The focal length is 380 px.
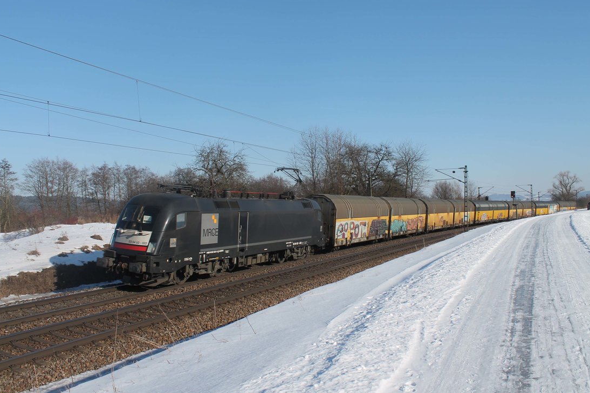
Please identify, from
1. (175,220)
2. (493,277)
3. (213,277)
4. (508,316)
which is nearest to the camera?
(508,316)

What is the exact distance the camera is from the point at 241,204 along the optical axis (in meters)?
15.5

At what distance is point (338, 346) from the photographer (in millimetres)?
5522

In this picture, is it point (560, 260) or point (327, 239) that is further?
point (327, 239)

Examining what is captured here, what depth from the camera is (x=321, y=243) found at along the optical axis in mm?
21618

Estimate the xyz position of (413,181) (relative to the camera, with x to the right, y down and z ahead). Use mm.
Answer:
(19951, -2426, 63825)

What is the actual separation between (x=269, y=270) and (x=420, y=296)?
9651mm

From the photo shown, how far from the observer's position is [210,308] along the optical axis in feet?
35.1

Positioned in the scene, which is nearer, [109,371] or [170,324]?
[109,371]

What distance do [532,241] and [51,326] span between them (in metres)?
20.9

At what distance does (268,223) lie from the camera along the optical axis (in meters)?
16.9

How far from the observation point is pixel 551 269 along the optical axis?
11103 millimetres

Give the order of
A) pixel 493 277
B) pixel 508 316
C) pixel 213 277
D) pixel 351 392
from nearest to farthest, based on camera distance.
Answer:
pixel 351 392 < pixel 508 316 < pixel 493 277 < pixel 213 277

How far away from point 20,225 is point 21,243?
1060cm

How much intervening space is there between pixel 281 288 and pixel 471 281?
6300mm

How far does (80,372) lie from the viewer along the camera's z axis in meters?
6.95

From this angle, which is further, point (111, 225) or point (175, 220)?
point (111, 225)

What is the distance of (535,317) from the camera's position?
6.62 m

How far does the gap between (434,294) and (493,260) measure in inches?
251

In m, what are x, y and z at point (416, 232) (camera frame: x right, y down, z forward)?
(10.65, 3.19, 33.48)

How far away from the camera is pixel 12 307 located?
10.4m

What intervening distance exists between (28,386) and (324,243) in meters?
17.4

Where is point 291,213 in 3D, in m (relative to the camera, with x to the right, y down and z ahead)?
(-0.17, 0.84, 18.57)
